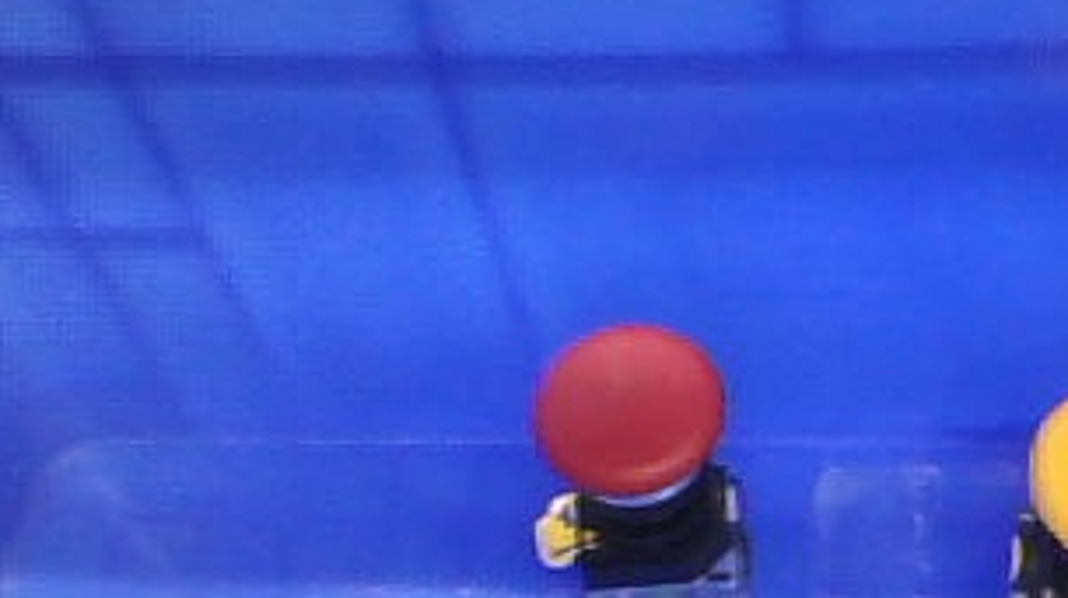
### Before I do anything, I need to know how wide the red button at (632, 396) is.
roughly 1.4 inches

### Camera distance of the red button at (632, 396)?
Looks like 12.9 inches.

